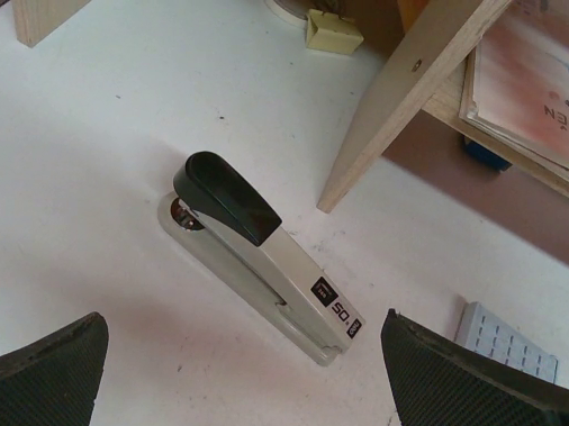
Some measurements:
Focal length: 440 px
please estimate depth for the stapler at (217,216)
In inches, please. I'd say 9.9 inches.
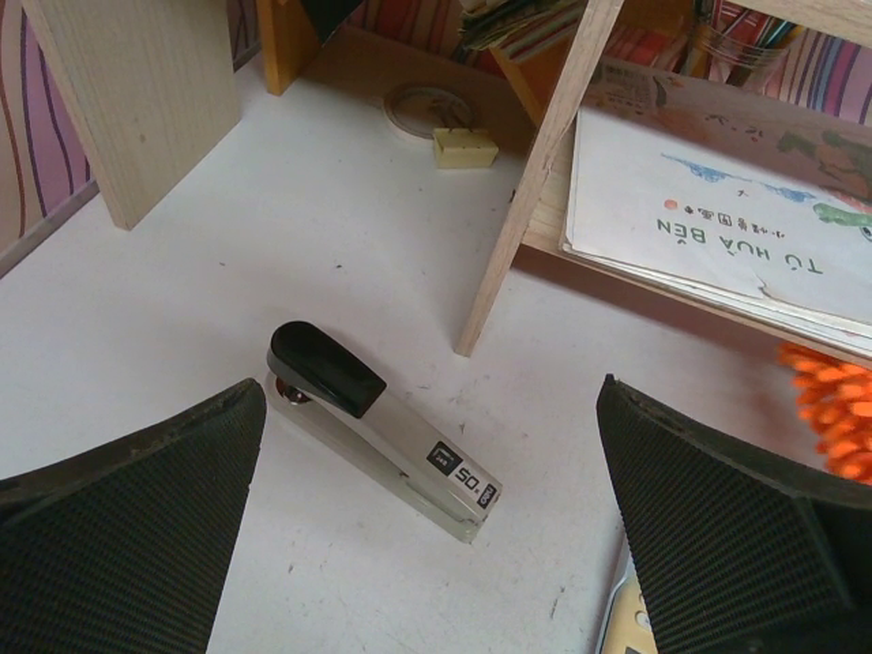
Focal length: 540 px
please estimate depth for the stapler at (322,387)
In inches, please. I'd say 10.7 inches.
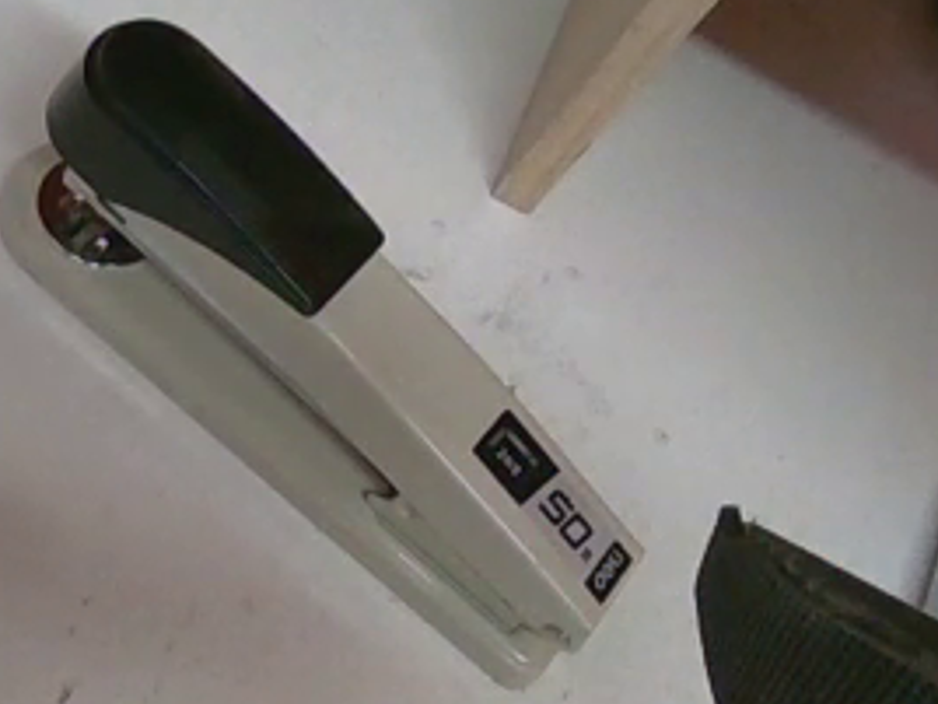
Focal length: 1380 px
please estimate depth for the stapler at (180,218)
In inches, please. I'd say 9.9 inches.
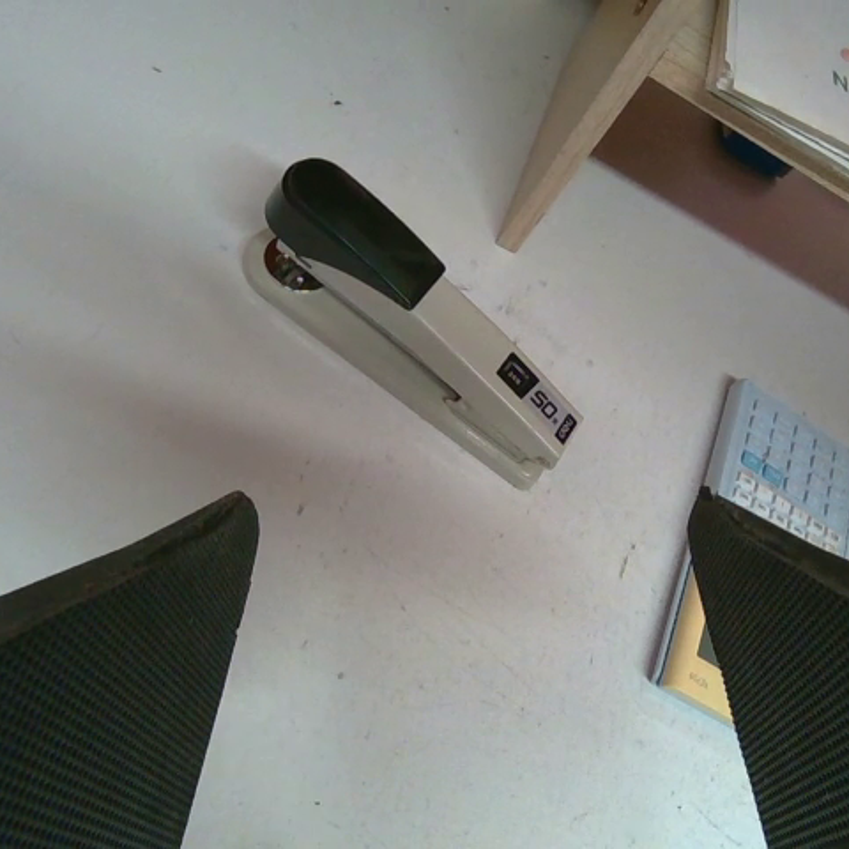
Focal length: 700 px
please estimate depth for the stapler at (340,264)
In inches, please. I'd say 9.7 inches.
